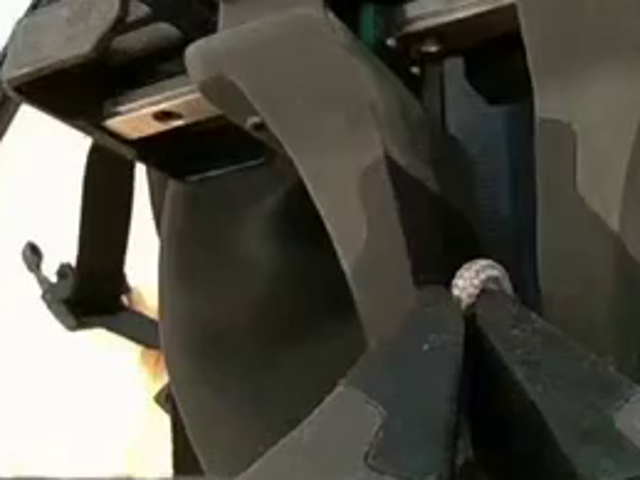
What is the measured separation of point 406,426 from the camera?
0.068 meters

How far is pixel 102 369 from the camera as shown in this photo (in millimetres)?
366

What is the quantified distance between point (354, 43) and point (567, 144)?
4.1cm

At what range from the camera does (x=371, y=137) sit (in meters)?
0.129

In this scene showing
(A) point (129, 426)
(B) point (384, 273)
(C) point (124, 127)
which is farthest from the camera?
(A) point (129, 426)

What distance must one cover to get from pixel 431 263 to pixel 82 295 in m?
0.259

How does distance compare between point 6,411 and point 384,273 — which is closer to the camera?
point 384,273

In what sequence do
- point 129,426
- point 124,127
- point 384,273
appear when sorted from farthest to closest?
point 129,426 > point 124,127 > point 384,273

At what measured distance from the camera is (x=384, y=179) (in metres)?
0.128

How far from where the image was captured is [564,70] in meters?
0.115

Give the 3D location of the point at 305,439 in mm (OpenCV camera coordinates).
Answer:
(-1, 16, 67)

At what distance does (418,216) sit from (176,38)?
2.54 inches

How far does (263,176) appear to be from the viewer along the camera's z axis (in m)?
0.192

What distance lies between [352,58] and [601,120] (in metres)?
0.041

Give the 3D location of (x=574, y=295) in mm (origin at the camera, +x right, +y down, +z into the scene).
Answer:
(36, 8, 112)

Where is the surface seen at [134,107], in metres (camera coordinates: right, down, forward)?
(-0.039, -0.028, 0.171)

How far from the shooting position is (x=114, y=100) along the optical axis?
171 millimetres

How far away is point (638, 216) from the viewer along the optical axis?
11.3 cm

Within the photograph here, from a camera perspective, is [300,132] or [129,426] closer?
[300,132]

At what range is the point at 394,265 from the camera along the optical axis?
12.6 cm

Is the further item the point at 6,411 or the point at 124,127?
the point at 6,411

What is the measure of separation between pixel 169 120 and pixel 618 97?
9.8cm
